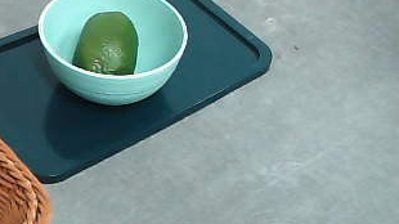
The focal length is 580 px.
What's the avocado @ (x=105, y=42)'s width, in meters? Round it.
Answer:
Approx. 0.05 meters
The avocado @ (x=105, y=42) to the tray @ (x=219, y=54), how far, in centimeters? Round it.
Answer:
Approx. 12 centimeters
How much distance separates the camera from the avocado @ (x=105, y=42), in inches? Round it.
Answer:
Approx. 19 inches
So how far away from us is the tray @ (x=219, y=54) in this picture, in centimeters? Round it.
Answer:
Approx. 54 centimeters
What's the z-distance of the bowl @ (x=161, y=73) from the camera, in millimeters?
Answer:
Approx. 460 millimeters
